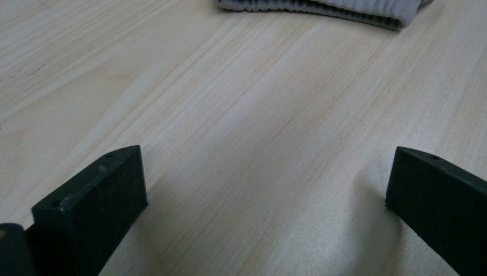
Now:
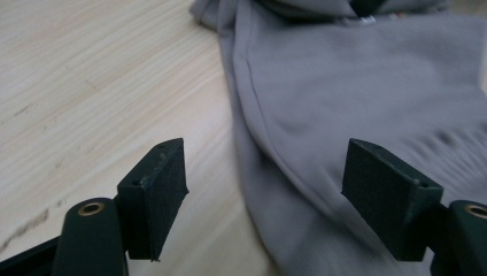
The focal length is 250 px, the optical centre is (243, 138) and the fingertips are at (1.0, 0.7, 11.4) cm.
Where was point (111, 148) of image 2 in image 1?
[63, 69]
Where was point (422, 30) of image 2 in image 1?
out of view
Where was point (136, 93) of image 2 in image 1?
[95, 10]
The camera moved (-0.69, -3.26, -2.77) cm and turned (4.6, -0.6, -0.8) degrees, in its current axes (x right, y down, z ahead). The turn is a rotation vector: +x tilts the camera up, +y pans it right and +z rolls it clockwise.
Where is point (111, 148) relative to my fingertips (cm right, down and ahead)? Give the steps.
Match in image 1: (63, 69)
Lens distortion: small
With the camera's turn undone = (63, 69) rotated by (-4.6, 0.6, 0.8) degrees = (71, 88)
Shift in y = 88 - 148 = -60 px
Pixels from centre = 88 - 138 = -50 px
Depth = (focal length * move down - pixels from centre * move ahead) / shift = (250 * (-3.26) - (-50) * (-2.77)) / (-60) = (-815 - 138.5) / (-60) = -953.5 / (-60) = 15.9 cm
Right of the camera = (x - centre x) * depth / focal length = (111 - 243) * 15.9 / 250 = -8.4 cm
Down from the camera = (y - centre y) * depth / focal length = (148 - 138) * 15.9 / 250 = 0.6 cm
Offset = (right, down, depth) - fingertips = (-8.4, 0.6, 15.9) - (1.0, 0.7, 11.4) = (-9.4, -0.1, 4.5) cm
Would closing now pinch that exact spot? no
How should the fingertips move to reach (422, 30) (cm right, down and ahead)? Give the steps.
Match in image 1: out of view, so can't triangulate
Depth by eye ≈ 19.9 cm
Right of the camera ≈ 14.4 cm
Down from the camera ≈ -8.7 cm
Offset = (right, down, depth) - fingertips = (14.4, -8.7, 19.9) - (1.0, 0.7, 11.4) = (13.4, -9.4, 8.5) cm
Would closing now pinch that exact spot? no
